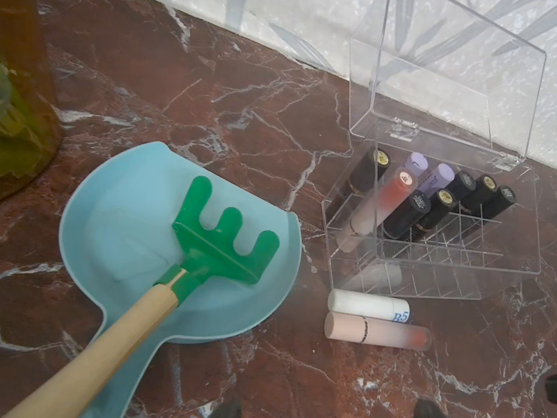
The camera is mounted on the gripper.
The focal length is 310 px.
<question>Does dragging the wooden handle at (x=89, y=365) leftward take it away from the middle of the image?</question>
<answer>yes</answer>
<question>If a fog effect that thickens with distance were added to this image, which of the pale blue scoop at (x=111, y=203) or the wooden handle at (x=89, y=365) would stay more clearly visible?</question>
<answer>the wooden handle</answer>
<question>Suppose you skip the pale blue scoop at (x=111, y=203) except when it is farther from the camera than the wooden handle at (x=89, y=365). Do you skip the pale blue scoop at (x=111, y=203)?</question>
<answer>no</answer>
